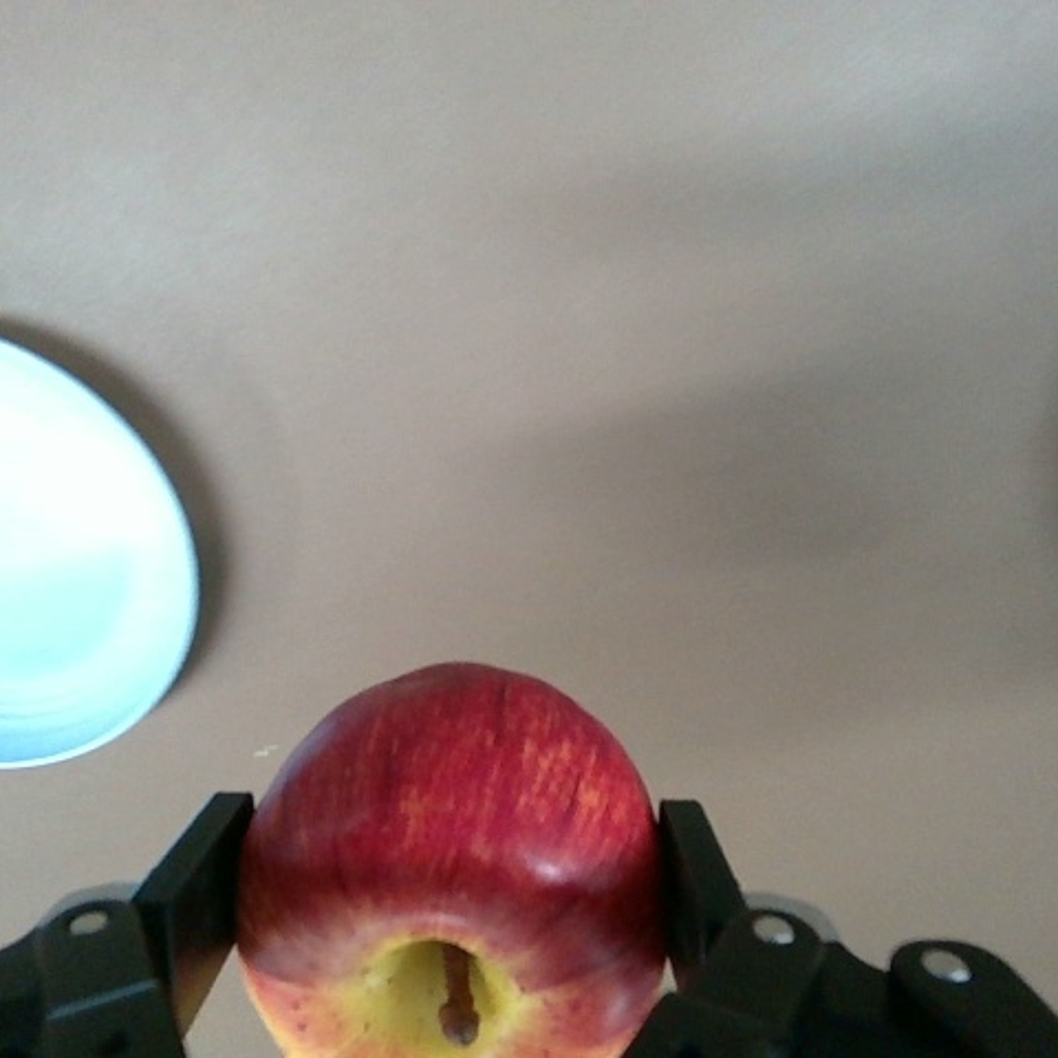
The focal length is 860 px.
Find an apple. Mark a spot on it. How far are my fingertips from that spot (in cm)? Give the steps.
Where the fingertips would meet: at (455, 861), depth ≈ 16.4 cm
Apple: at (450, 860), depth ≈ 11.6 cm
Forward = object depth - fingertip depth = 11.6 - 16.4 = -4.8 cm
Right of the fingertips ≈ 0.2 cm
Down from the fingertips ≈ -1.8 cm
Straight-line distance = √(forward² + right² + down²) = √((-4.8)² + 0.2² + (-1.8)²) = 5.1 cm
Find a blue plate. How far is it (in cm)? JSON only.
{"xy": [1, 571], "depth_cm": 37.4}
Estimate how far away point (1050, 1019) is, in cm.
9.4
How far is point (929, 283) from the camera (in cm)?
35.3
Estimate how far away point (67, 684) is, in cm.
39.2
